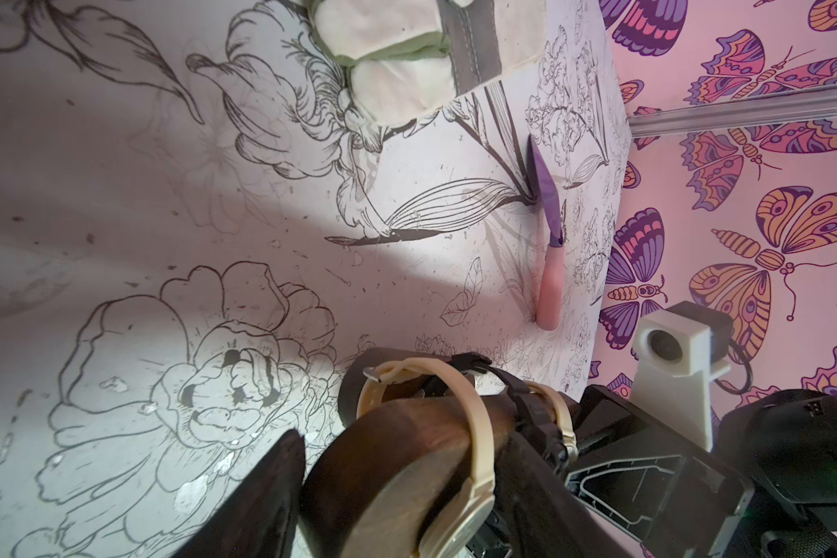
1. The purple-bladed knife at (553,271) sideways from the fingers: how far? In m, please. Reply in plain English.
Lining my fingers up with the purple-bladed knife at (553,271) takes a sideways move of 0.167 m to the right.
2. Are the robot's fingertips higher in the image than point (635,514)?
Yes.
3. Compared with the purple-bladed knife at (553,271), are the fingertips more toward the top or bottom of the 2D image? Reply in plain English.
The fingertips are closer to the bottom edge than the purple-bladed knife at (553,271).
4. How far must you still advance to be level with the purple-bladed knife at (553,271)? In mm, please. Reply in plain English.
For the fingertips to be even with the purple-bladed knife at (553,271), the arm must advance 256 mm.
